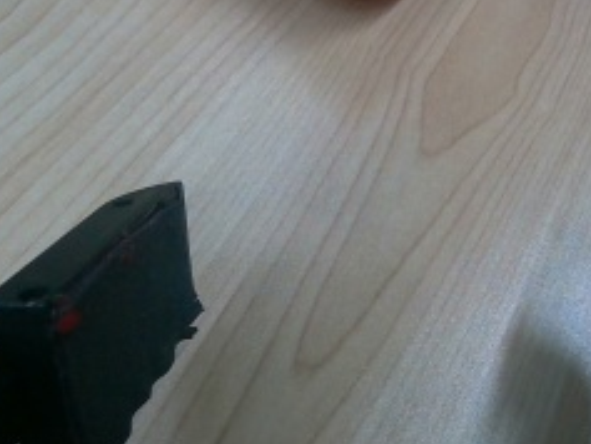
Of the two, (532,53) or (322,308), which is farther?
(532,53)

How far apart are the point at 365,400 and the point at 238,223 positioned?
0.046 metres

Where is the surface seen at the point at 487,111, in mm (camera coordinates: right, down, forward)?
(50, -29, 135)

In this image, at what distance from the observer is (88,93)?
14.1cm

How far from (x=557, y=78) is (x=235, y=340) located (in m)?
0.109

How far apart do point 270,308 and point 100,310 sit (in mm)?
48

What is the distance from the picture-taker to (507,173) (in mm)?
126

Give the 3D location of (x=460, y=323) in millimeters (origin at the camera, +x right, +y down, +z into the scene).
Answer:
(34, 21, 109)

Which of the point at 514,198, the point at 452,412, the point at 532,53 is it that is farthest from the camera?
the point at 532,53

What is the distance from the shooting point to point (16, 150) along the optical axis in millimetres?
133

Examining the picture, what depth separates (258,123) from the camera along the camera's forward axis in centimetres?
13.5

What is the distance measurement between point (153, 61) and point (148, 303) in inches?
3.42

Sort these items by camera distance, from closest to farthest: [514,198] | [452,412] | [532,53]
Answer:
[452,412], [514,198], [532,53]

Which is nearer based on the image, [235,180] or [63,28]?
[235,180]

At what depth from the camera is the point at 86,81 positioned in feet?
0.470

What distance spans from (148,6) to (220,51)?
2.7 cm

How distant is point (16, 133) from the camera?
136mm

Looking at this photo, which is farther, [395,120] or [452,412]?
[395,120]

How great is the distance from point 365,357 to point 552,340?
3.9 cm

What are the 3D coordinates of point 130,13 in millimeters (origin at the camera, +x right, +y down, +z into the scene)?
(-45, -58, 155)

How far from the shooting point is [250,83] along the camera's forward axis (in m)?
0.142

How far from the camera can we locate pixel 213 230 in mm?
122

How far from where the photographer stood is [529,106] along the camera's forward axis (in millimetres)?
136
